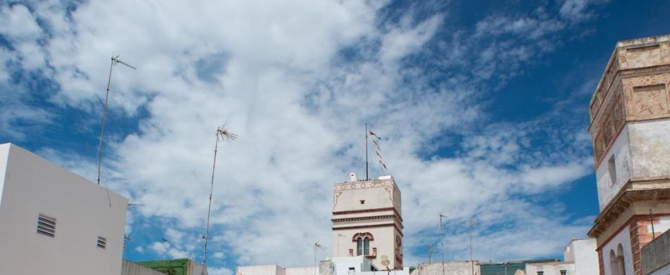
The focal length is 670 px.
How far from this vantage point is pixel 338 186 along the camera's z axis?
2156 inches

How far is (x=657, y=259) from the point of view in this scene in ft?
50.5

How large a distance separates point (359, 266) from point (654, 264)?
31.9m

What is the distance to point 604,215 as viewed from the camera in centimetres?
1956

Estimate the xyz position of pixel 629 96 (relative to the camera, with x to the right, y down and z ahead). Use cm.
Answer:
(814, -113, 1848)

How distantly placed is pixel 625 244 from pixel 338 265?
97.6 feet

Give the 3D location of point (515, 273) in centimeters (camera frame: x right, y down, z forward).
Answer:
(1275, 959, 4695)

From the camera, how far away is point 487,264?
52.4 m

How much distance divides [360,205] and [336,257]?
6638 mm

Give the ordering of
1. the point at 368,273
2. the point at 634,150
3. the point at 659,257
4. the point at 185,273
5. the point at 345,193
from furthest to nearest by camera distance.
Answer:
the point at 345,193
the point at 368,273
the point at 185,273
the point at 634,150
the point at 659,257

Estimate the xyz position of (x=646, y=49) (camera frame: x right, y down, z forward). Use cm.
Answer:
(868, -244, 1865)

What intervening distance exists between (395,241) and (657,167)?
35.9 meters

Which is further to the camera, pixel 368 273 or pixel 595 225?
pixel 368 273

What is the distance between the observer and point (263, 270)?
49.7 m

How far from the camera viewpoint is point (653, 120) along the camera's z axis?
710 inches

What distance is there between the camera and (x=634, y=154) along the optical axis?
17944 mm

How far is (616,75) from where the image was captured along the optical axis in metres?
19.0

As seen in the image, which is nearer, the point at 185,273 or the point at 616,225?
the point at 616,225

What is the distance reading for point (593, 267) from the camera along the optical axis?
4134cm

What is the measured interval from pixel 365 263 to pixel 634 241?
30678mm

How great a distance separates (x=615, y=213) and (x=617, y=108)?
3.01 m

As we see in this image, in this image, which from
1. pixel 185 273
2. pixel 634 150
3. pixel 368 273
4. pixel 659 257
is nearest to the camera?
pixel 659 257

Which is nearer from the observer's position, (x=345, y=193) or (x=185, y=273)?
(x=185, y=273)
